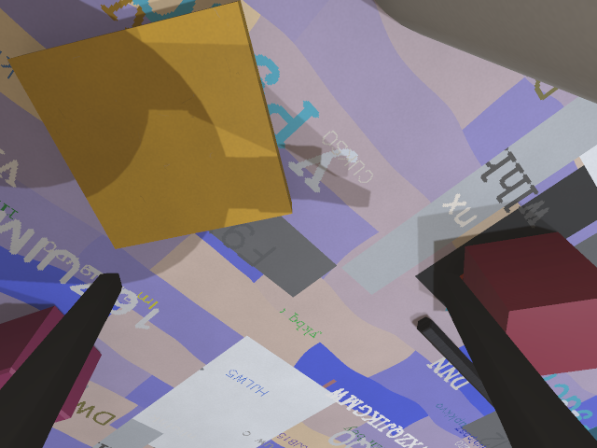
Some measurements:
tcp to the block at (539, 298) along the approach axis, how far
0.9 centimeters.
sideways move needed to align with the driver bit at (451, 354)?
Right: 7.6 centimeters.
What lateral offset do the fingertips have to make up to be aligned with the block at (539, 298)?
Right: 8.4 centimeters.
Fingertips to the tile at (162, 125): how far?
5.9 centimeters.
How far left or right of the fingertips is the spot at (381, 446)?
Right: 5.5 centimeters.
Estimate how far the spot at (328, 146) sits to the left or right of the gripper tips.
Right: 1.6 centimeters.
